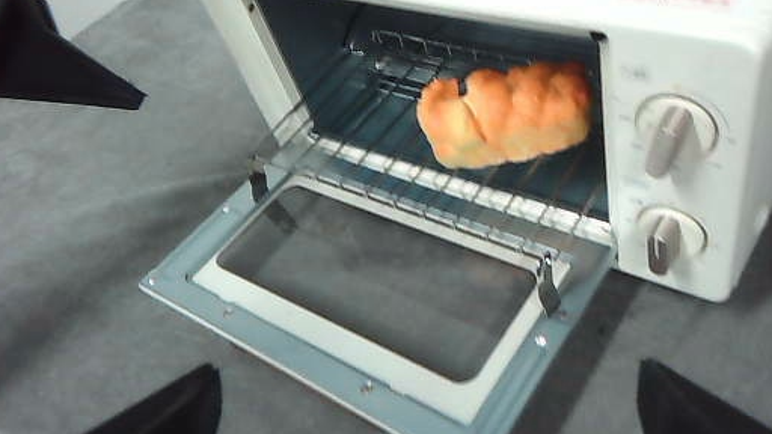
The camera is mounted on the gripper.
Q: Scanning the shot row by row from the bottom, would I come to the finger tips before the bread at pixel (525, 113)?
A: Yes.
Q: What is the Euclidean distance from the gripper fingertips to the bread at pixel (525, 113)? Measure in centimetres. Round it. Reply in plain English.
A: 29 centimetres away.
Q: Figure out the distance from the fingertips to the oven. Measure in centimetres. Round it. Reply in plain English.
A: I'd put it at 36 centimetres.
